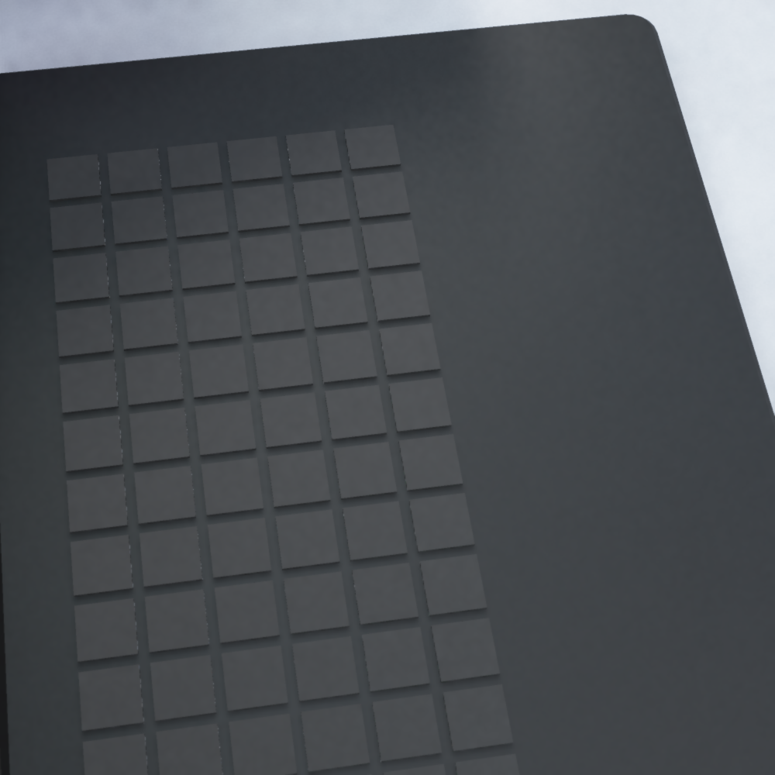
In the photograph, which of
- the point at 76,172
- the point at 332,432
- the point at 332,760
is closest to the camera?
the point at 332,760

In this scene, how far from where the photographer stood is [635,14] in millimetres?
562

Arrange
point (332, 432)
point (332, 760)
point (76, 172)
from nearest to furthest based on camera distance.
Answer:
point (332, 760), point (332, 432), point (76, 172)

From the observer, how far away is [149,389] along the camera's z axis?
1.533 feet

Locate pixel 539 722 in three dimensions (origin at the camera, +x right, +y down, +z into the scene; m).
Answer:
(0.040, 0.089, 0.423)

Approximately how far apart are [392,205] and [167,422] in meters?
0.102

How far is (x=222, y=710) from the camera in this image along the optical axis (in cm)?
42.2

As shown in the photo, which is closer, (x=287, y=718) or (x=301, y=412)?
(x=287, y=718)

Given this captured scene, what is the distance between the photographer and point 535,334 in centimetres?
48.2

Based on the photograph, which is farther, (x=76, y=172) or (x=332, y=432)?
(x=76, y=172)

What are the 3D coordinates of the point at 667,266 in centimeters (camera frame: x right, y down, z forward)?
(8.7, -3.8, 49.6)

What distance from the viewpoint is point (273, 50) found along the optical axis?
533mm

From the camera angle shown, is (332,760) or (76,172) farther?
(76,172)

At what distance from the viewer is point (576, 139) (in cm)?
51.9

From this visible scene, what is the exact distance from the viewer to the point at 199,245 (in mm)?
493

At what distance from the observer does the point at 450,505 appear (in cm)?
45.2

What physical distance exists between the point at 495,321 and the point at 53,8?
19.8 centimetres

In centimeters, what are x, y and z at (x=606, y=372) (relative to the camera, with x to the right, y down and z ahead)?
(6.5, -0.4, 47.6)

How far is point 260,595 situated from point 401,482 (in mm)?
52

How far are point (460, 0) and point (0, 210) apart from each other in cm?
17.9

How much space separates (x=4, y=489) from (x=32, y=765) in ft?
0.263

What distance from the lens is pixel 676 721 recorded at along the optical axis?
0.424 metres

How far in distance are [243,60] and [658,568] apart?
0.218m
